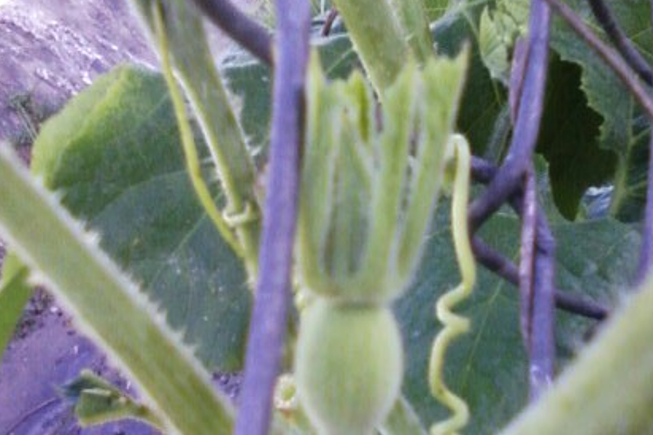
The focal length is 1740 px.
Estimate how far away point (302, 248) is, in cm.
21.6
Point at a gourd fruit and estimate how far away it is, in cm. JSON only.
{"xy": [348, 367], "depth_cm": 21.7}
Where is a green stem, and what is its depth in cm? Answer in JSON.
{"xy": [181, 45], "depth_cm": 25.5}
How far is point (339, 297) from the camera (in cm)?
21.7
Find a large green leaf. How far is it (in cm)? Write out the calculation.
Position in the image: (131, 218)
Edges: (134, 65), (200, 358)
Size in the image = √((200 - 134)² + (358 - 65)²) = 300 px
Physical size ≈ 7.1 cm
Distance = focal length × physical size / size in the image = 1740 × 7.1 / 300 = 41.2 cm
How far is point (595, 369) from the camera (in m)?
0.195
